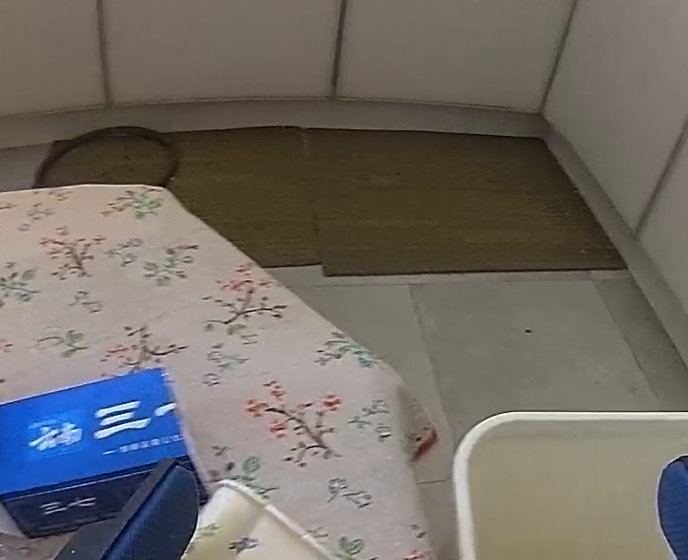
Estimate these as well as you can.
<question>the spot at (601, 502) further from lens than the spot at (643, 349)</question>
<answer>no</answer>
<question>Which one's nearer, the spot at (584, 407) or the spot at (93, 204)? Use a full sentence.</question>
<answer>Between the spot at (93, 204) and the spot at (584, 407), the nearer to the camera turns out to be the spot at (93, 204).</answer>
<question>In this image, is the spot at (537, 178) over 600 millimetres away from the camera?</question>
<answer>yes</answer>
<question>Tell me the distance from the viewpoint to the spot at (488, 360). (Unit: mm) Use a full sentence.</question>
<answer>From the viewpoint of this photo, the spot at (488, 360) is 687 millimetres away.</answer>
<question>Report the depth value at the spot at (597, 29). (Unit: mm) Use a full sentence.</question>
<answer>Measured from the camera, the spot at (597, 29) is 805 millimetres away.</answer>
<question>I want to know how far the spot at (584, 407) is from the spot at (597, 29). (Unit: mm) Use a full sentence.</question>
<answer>The distance of the spot at (584, 407) from the spot at (597, 29) is about 610 millimetres.</answer>
